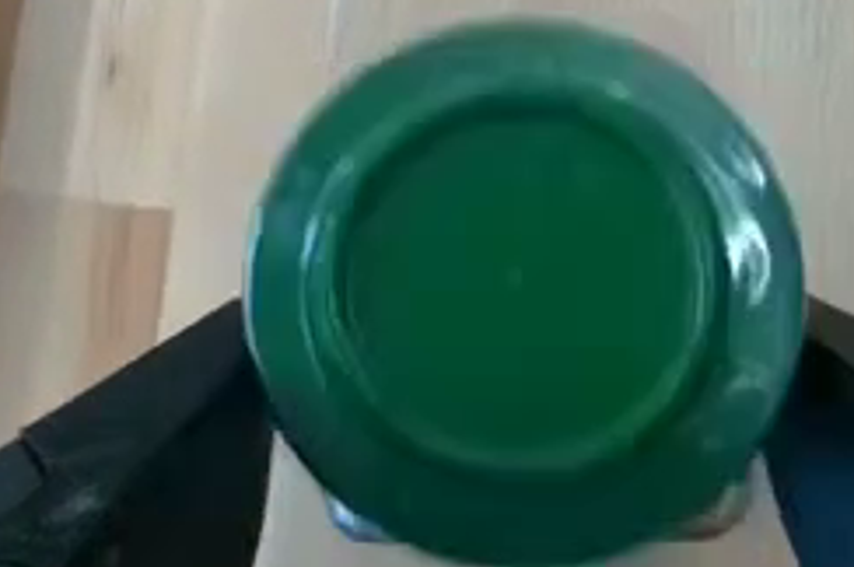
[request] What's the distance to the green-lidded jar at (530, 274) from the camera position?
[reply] It's 3.1 in away.
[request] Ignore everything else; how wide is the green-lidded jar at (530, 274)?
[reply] Somewhere near 1.6 in.
